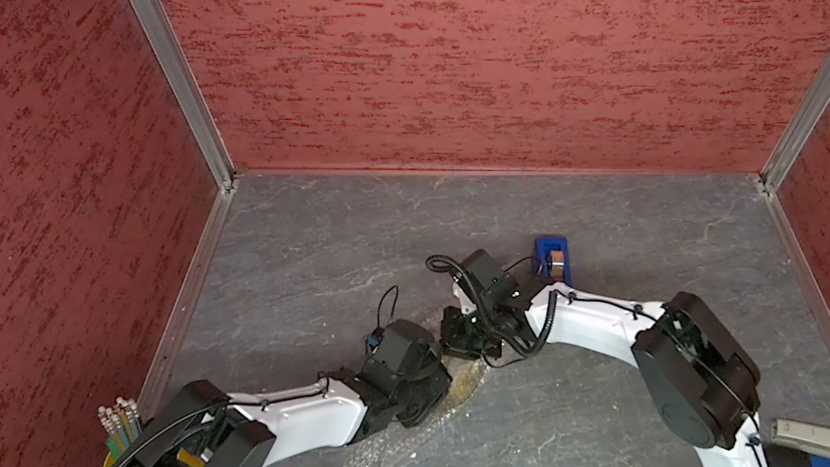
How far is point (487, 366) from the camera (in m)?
0.924
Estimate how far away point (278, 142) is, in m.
1.215
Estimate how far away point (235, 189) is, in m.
1.228
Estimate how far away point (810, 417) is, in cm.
90.5
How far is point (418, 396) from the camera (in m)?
0.791
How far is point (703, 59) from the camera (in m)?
1.048
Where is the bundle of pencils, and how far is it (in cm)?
(122, 421), 71.8 cm
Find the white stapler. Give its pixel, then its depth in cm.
(827, 442), 84.3 cm
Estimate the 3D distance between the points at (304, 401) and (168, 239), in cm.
65.0
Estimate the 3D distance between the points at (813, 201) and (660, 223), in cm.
30.3
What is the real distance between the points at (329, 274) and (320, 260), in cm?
4.5
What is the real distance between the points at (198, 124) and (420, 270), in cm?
54.3
